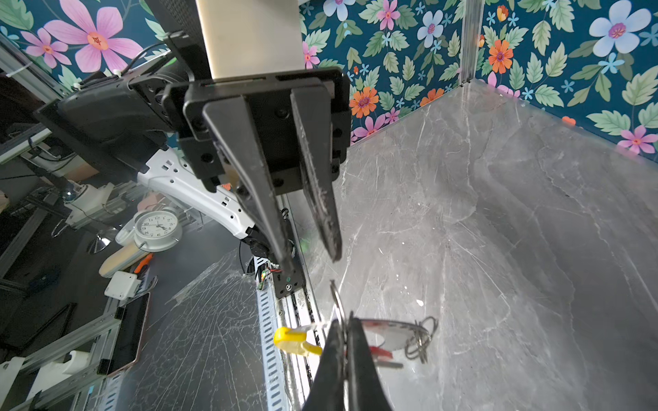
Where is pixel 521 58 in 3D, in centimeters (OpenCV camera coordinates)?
(48.0, -35.9, 62.9)

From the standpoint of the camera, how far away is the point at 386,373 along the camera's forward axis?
383 mm

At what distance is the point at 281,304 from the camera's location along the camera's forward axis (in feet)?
1.660

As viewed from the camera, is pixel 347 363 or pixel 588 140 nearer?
pixel 347 363

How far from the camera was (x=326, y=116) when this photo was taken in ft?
0.392

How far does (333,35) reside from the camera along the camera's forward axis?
61.7 centimetres

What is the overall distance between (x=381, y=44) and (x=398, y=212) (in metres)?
0.469

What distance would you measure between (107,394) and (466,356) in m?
0.741

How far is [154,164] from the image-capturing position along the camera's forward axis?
1.232 feet

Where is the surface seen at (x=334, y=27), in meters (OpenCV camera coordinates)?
(-0.028, -0.422, 0.607)

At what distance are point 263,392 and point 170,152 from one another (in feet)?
1.412

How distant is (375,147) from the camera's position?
0.725m

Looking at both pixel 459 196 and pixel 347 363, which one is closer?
pixel 347 363

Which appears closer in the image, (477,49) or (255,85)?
(255,85)

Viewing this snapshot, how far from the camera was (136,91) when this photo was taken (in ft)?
0.730

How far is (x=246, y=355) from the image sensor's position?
463mm

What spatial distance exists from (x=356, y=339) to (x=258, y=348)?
48.6 cm
